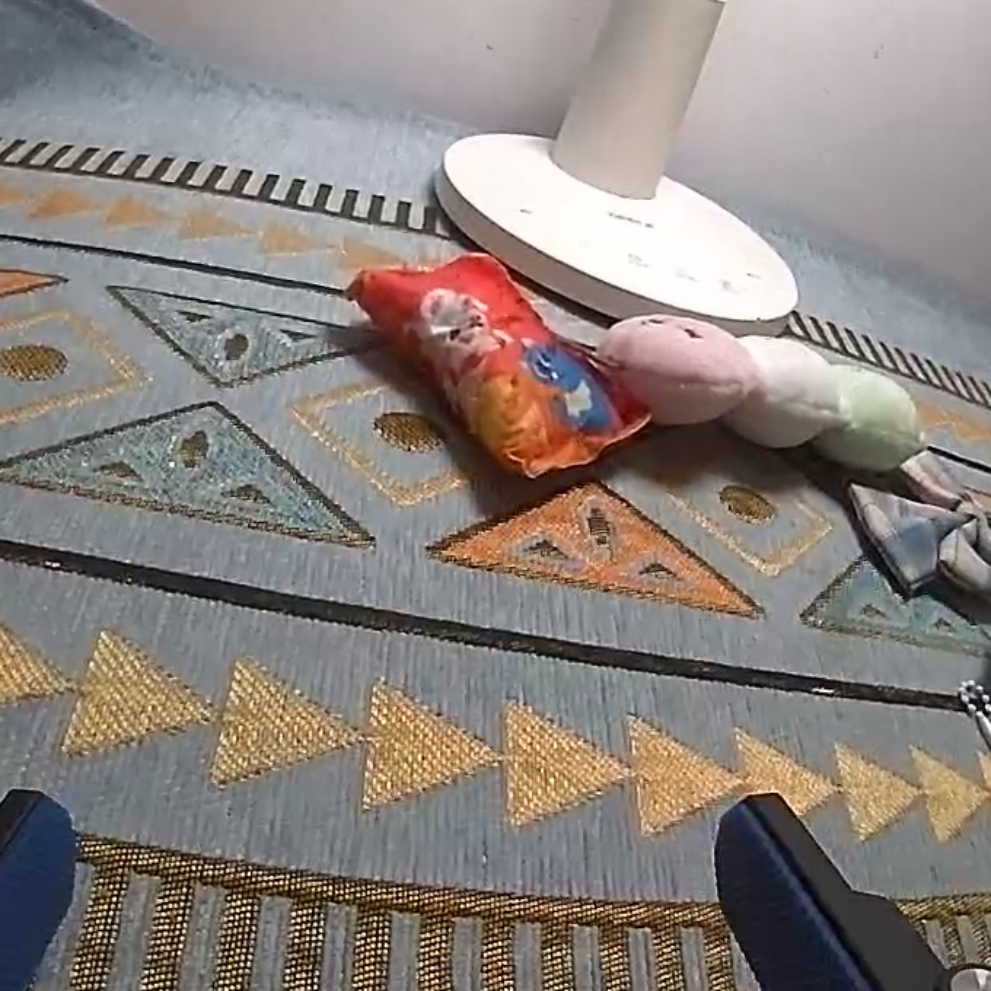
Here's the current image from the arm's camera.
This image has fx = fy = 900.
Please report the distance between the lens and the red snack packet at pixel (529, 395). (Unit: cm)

about 20.7 cm

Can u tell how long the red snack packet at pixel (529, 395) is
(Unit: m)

about 0.070 m

